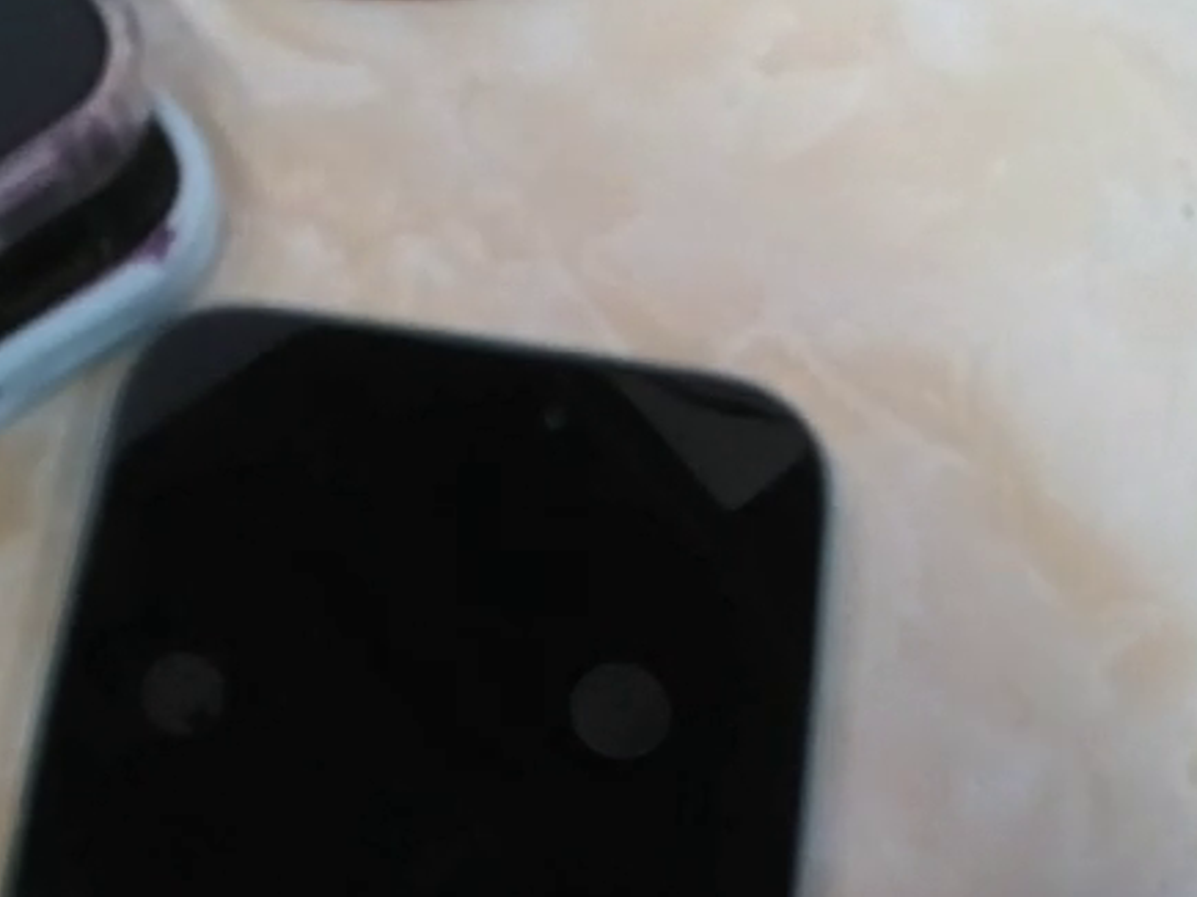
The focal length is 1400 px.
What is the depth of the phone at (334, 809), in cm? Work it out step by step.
Physical size ~ 7.0 cm
Edges: (32, 772), (797, 866)
Size in the image = sqrt((797 - 32)**2 + (866 - 772)**2) = 771 px
Depth = focal length * physical size / size in the image = 1400 * 7.0 / 771 = 12.7 cm
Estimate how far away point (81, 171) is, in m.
0.128
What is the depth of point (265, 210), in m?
0.151
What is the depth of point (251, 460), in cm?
13.4
